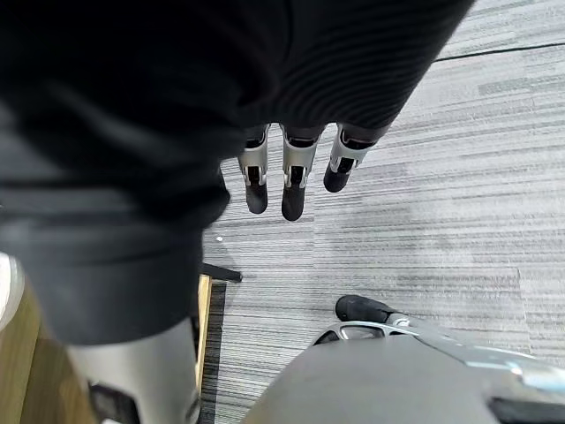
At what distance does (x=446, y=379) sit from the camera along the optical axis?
105 mm

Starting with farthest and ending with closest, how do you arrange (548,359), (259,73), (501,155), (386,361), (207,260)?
(207,260), (501,155), (548,359), (386,361), (259,73)

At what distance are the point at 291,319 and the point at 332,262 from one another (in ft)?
0.505

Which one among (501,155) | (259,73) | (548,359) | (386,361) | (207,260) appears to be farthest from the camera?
(207,260)

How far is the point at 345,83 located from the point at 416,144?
0.615m

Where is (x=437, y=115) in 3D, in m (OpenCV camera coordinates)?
(0.359, -0.239, 0.585)

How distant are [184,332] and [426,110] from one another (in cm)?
70.5

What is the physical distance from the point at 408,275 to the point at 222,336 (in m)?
0.440

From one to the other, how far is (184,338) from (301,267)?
56.0 cm

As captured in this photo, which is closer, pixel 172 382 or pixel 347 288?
pixel 172 382

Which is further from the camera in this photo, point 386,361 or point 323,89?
point 386,361

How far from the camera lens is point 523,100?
20.83 inches

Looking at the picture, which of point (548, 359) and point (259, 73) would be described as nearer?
point (259, 73)

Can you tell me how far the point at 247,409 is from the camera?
0.575 meters

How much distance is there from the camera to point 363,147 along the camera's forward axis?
0.128m

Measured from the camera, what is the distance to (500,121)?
1.758 feet

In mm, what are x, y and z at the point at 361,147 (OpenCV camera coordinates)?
(42, -36, 128)

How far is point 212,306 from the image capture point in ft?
2.187

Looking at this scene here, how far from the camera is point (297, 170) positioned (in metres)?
0.150

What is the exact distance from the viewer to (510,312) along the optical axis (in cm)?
45.4

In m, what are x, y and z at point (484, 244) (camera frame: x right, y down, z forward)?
(0.390, 0.038, 0.493)

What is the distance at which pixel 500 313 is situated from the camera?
1.507 feet

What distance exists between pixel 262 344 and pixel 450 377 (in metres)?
0.537
